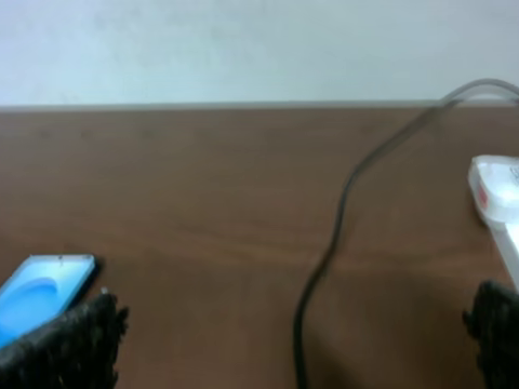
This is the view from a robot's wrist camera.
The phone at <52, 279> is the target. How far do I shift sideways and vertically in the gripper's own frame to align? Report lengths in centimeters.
19.8 left / 11.7 down

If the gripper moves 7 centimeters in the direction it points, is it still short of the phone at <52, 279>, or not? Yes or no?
Yes

